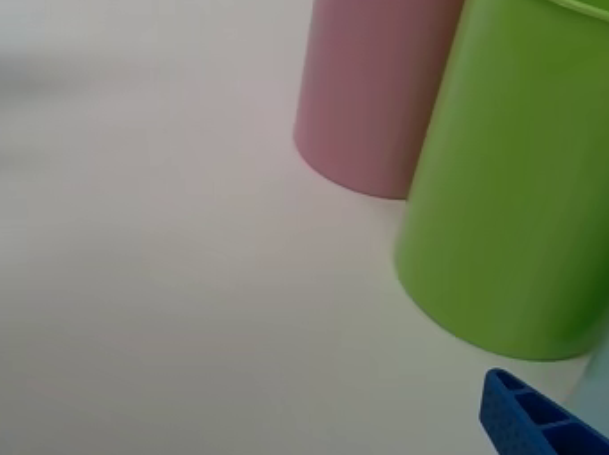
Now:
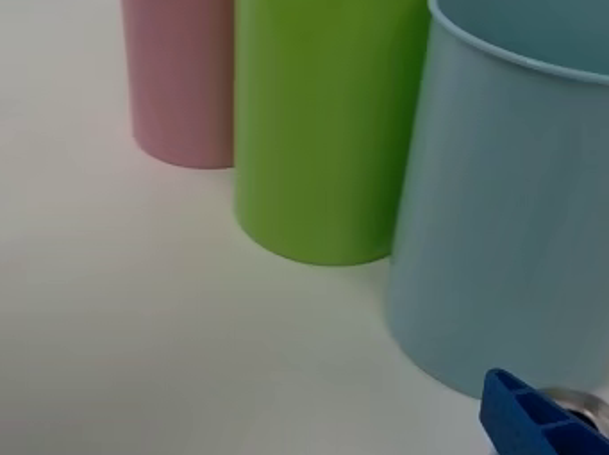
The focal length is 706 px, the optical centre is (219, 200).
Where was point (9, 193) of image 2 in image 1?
[148, 176]
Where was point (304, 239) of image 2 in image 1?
[475, 316]
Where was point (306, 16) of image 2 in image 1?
[561, 58]
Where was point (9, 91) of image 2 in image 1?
[171, 59]
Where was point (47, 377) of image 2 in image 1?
[145, 411]
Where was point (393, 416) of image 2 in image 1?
out of view
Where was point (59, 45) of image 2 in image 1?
[233, 16]
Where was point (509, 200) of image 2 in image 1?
out of view
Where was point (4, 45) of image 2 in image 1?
[175, 6]
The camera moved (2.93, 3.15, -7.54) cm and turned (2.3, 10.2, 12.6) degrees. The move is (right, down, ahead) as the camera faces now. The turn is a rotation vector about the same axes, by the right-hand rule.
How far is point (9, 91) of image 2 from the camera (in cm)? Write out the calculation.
Same point in image 1: (171, 59)
Lens distortion: small
Without the rotation = (171, 59) rotated by (-2.3, -10.2, -12.6) degrees = (16, 112)
Disparity in y = 112 - 91 = 21 px
Pixels from centre = 112 - 200 = -88 px
Depth = (focal length * move down - pixels from centre * move ahead) / disparity = (706 * 3.15 - (-88) * (-7.54)) / 21 = (2223.9 - 663.52) / 21 = 1560.38 / 21 = 74.3 cm
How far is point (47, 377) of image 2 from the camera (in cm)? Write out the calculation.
Same point in image 1: (145, 411)
Lens distortion: small
Without the rotation = (145, 411) rotated by (-2.3, -10.2, -12.6) degrees = (67, 475)
Disparity in y = 475 - 377 = 98 px
Pixels from centre = 475 - 200 = 275 px
Depth = (focal length * move down - pixels from centre * move ahead) / disparity = (706 * 3.15 - 275 * (-7.54)) / 98 = (2223.9 - (-2073.5)) / 98 = 4297.4 / 98 = 43.9 cm
